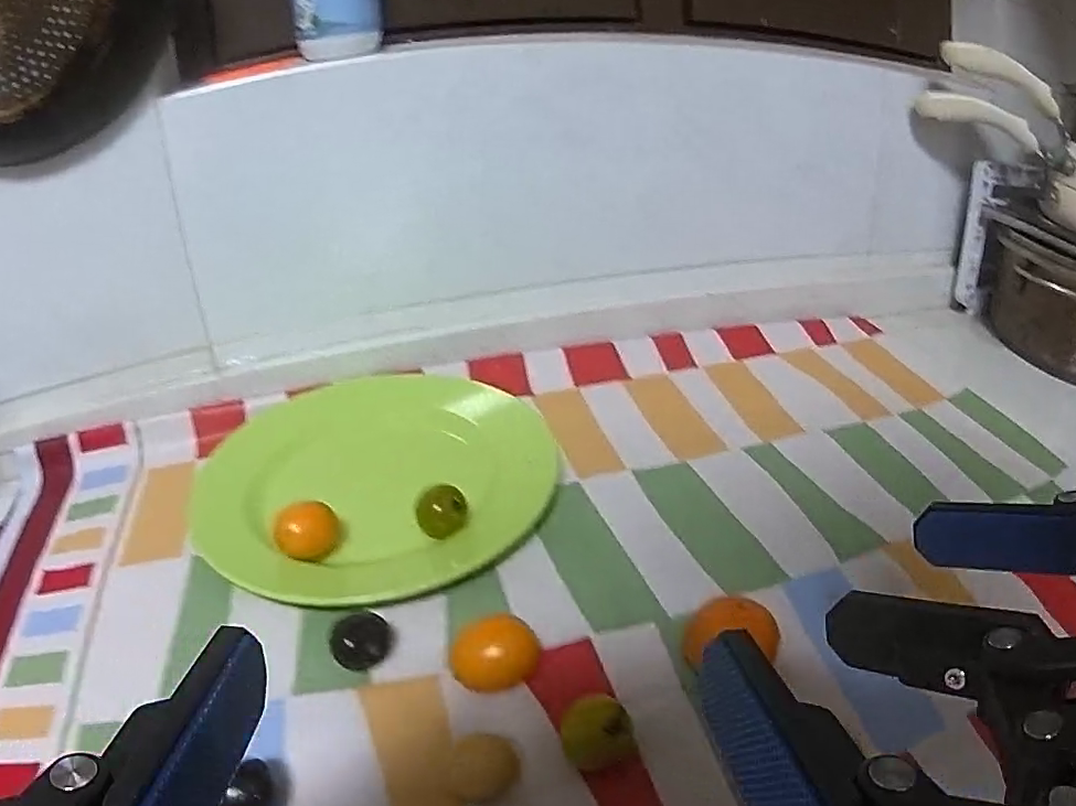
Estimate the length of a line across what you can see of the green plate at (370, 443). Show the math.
Physical span ≈ 21.4 cm
Opposite edges: (190, 516), (557, 464)
Apparent span = √((557 − 190)² + (516 − 464)²) = 371 px
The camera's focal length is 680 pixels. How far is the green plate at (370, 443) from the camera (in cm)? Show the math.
Depth = focal length × physical span ÷ apparent span = 680 × 21.4 ÷ 371 = 39.2 cm
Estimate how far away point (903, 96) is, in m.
0.47
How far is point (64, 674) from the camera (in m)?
0.29
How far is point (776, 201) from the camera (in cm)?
50.5
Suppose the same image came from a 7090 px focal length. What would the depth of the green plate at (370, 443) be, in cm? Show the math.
Depth = focal length × physical span ÷ apparent span = 7090 × 21.4 ÷ 371 = 409.0 cm
